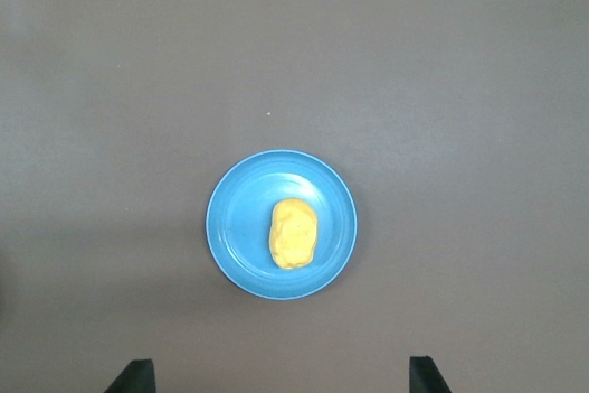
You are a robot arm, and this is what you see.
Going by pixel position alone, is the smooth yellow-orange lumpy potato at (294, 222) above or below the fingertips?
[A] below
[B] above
[B]
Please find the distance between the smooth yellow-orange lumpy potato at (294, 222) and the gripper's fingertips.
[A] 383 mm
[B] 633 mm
[A]
